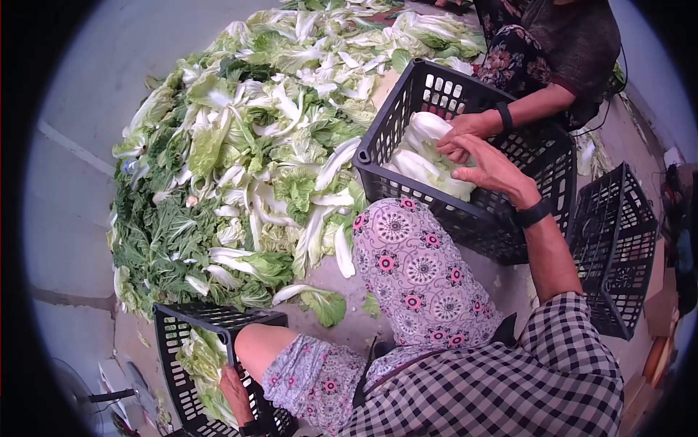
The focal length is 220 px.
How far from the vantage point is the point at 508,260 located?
55.8 centimetres

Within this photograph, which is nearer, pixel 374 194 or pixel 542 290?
pixel 542 290

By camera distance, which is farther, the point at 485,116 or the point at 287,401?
the point at 485,116

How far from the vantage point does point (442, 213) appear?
45.8cm

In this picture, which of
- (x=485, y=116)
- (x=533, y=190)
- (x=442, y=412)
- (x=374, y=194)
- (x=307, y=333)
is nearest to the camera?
(x=442, y=412)

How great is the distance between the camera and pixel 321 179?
629 mm

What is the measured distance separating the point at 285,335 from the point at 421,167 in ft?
1.568

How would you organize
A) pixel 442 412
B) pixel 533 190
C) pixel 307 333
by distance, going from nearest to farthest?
pixel 442 412 → pixel 533 190 → pixel 307 333

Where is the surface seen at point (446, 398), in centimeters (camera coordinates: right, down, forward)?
(8.5, 18.9, 17.5)

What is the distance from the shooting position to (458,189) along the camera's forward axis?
506 millimetres

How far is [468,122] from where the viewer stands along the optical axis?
410mm

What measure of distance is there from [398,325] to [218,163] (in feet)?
2.102

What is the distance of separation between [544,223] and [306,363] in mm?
451

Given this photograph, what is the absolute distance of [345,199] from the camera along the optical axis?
0.649 metres

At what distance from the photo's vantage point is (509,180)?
27.2cm

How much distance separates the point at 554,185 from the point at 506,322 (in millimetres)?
388

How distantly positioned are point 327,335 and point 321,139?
580 mm

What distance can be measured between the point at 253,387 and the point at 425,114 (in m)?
0.790

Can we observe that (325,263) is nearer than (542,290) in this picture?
No

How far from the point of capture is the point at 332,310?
61.4 cm

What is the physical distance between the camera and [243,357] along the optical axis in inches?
12.46

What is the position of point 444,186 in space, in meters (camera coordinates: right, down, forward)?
(0.186, -0.088, 0.516)

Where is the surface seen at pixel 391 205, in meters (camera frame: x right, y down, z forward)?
(0.031, -0.022, 0.291)
